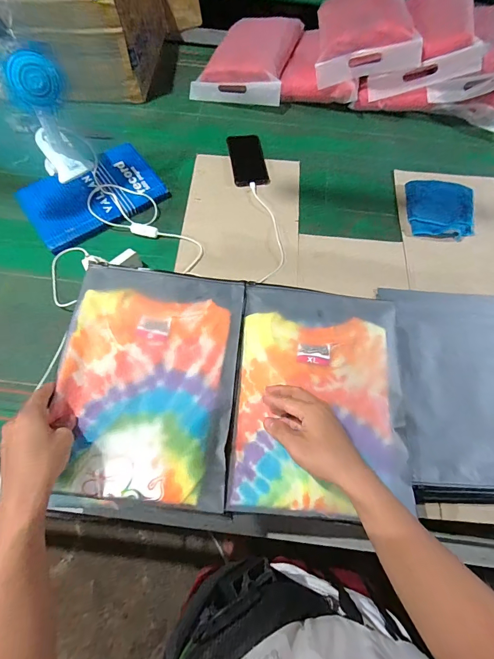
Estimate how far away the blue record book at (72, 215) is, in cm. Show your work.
Opposite edges: (32, 226), (150, 166)
Physical span ≈ 29.5 cm
Apparent span = √((150 − 32)² + (226 − 166)²) = 132 px
Focal length ≈ 350 px
Distance from the camera = focal length × physical span / apparent span = 350 × 29.5 / 132 = 78.2 cm
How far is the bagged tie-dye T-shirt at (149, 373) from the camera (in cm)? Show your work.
Opposite edges: (155, 271), (132, 500)
Physical span ≈ 33.2 cm
Apparent span = √((155 − 132)² + (500 − 271)²) = 230 px
Distance from the camera = focal length × physical span / apparent span = 350 × 33.2 / 230 = 50.5 cm
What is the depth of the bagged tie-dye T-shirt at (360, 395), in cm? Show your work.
Opposite edges: (321, 292), (321, 515)
Physical span ≈ 32.8 cm
Apparent span = 515 − 292 = 223 px
Distance from the camera = focal length × physical span / apparent span = 350 × 32.8 / 223 = 51.5 cm
